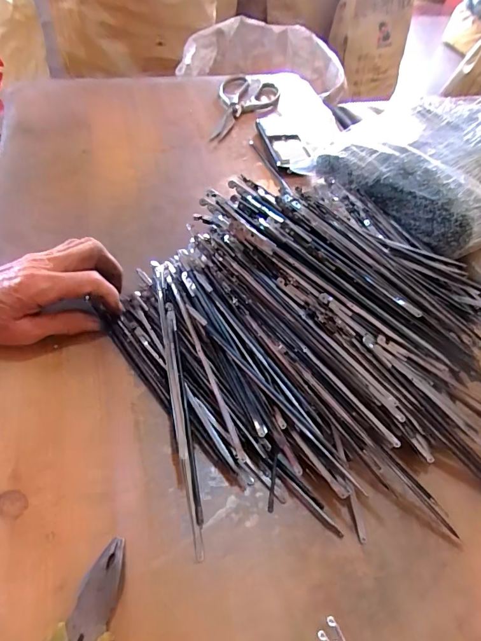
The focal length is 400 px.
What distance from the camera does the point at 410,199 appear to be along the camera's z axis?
0.439 meters

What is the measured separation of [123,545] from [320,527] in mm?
129

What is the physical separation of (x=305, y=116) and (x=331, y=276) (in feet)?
1.523

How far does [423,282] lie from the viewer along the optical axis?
32.9cm

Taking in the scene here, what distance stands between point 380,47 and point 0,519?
2.178 meters

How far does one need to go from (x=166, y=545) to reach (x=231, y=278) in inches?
7.75

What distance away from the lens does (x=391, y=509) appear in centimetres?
28.3

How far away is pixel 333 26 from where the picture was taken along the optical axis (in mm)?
1751

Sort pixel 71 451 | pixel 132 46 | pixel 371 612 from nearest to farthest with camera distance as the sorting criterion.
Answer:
pixel 371 612 → pixel 71 451 → pixel 132 46

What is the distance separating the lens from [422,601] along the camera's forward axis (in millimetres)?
248

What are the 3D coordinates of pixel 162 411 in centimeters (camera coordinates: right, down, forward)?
(-6.1, 7.1, 31.2)

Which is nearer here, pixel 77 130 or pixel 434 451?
pixel 434 451

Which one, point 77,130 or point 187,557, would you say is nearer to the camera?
point 187,557

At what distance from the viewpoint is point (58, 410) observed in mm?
308

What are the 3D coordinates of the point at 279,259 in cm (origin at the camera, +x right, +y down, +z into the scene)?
(3.0, -4.8, 31.0)

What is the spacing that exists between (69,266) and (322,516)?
0.269m

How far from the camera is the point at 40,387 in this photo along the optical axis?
1.048ft

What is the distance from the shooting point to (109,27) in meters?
0.864

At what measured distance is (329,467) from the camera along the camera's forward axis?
0.926 ft

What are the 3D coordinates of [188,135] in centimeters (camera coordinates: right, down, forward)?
(-7.3, -26.0, 56.1)

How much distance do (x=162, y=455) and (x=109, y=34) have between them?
964mm

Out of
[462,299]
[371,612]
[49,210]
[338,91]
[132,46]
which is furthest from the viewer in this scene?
[132,46]

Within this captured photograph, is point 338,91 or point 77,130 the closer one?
point 77,130
